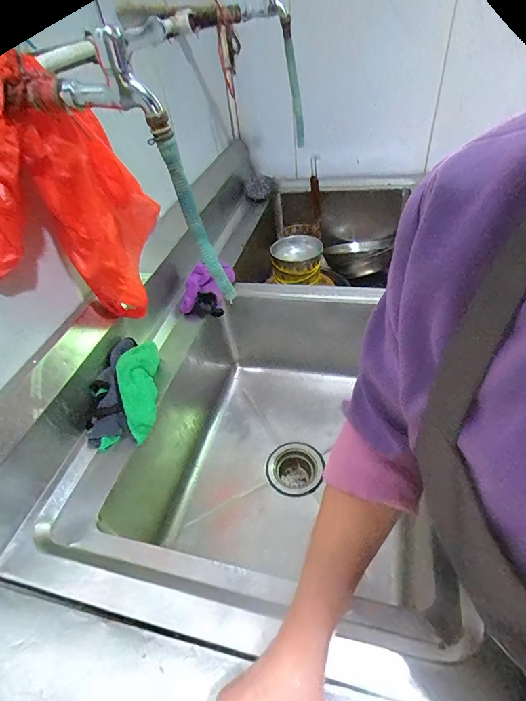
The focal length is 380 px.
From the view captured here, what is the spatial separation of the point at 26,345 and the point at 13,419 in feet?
0.399

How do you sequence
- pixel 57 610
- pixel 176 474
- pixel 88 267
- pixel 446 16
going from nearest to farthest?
pixel 57 610
pixel 88 267
pixel 176 474
pixel 446 16

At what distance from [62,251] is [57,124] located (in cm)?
17.9

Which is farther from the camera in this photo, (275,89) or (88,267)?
(275,89)

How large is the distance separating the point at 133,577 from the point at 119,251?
1.410ft

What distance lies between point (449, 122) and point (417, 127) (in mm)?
88

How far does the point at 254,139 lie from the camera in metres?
1.128

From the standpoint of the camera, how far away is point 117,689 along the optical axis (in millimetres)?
359

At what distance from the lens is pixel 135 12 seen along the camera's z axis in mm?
610

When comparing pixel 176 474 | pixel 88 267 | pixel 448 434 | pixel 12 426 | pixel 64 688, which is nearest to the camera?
pixel 448 434

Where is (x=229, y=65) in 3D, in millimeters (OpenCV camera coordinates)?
(-87, -739, 980)

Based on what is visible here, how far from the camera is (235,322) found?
84.4 centimetres

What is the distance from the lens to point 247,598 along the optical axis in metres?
0.399

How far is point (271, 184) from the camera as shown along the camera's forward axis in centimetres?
112.6

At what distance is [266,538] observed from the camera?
67.5 cm

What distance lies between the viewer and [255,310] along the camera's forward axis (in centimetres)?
87.2

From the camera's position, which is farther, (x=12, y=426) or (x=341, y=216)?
(x=341, y=216)

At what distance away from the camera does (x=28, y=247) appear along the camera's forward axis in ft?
1.628

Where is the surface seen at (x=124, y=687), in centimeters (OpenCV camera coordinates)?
(-13.2, 32.0, 36.0)

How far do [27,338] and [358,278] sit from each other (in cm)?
80.8

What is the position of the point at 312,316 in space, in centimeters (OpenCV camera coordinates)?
(11.9, -8.2, 90.5)

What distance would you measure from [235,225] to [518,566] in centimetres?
96.2

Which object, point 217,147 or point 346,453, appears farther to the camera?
point 217,147
